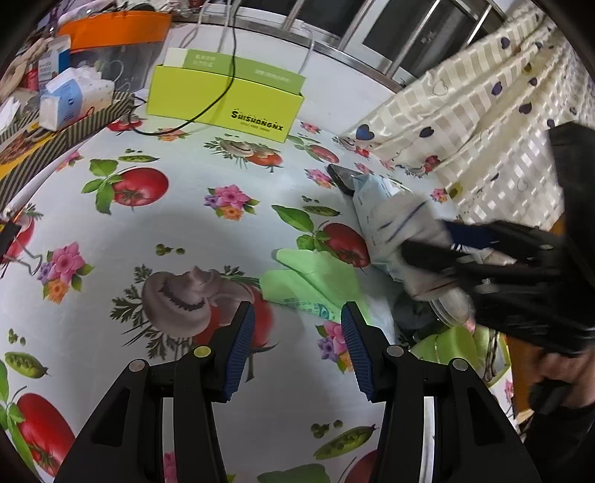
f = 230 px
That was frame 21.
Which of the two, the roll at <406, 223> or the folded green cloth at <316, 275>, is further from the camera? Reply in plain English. The folded green cloth is deeper.
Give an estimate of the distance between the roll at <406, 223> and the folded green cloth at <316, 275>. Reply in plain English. That's roughly 9.0 cm.
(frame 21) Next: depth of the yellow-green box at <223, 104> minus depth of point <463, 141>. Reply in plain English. Roughly -14.9 cm.
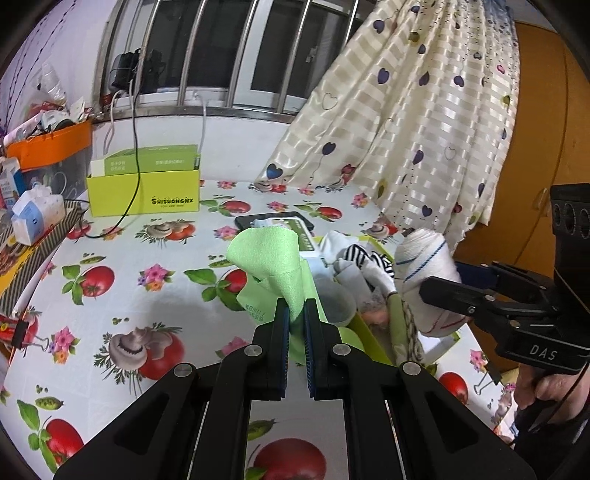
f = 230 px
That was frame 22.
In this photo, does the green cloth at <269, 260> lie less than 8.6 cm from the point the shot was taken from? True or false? False
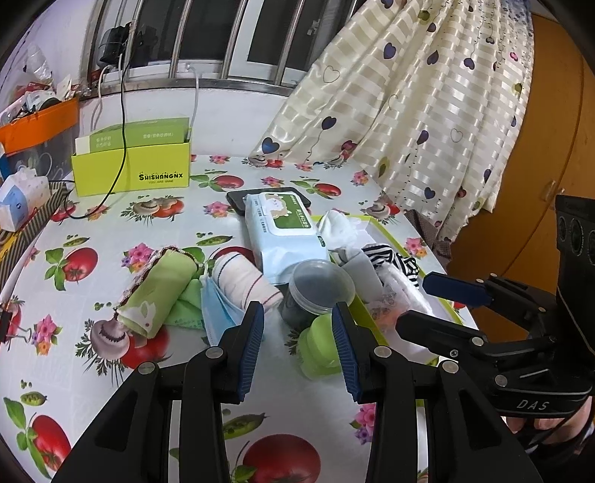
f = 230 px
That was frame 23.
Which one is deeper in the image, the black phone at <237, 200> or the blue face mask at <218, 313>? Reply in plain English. The black phone, by depth.
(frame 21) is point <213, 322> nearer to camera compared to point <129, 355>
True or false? False
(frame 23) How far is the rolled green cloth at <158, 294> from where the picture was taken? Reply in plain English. The camera is 20.2 cm from the rolled green cloth at <158, 294>.
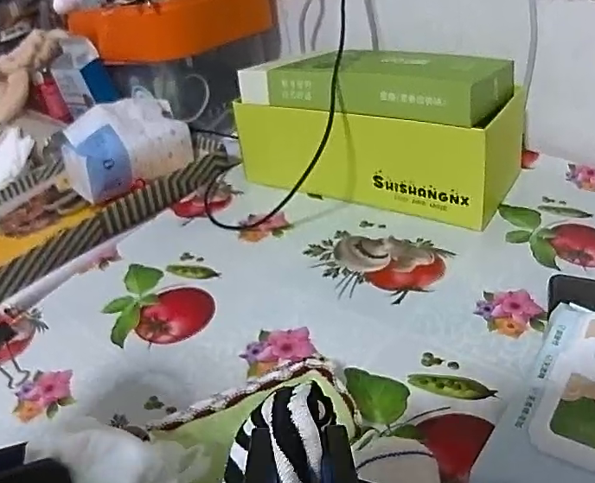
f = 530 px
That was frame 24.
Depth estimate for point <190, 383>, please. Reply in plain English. About 34.8 cm.
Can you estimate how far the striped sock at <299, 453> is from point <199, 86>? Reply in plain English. ~65.0 cm
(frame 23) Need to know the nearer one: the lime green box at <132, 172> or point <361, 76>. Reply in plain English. That would be the lime green box at <132, 172>.
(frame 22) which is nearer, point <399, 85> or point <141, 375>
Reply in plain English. The nearer one is point <141, 375>.
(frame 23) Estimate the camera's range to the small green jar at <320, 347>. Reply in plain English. The depth is 17.7 cm.
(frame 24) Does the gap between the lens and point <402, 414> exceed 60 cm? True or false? False
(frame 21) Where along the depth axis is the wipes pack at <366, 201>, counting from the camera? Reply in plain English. Its depth is about 28.3 cm.
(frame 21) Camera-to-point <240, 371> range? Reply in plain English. Somewhere near 8.3 cm.
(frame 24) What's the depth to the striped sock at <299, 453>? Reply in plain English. About 11.1 cm from the camera.
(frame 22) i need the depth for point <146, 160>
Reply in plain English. Looks like 35.8 cm.
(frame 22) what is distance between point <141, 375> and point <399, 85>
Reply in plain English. Straight line: 83.1 cm.
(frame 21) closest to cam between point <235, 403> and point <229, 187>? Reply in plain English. Point <235, 403> is closer.
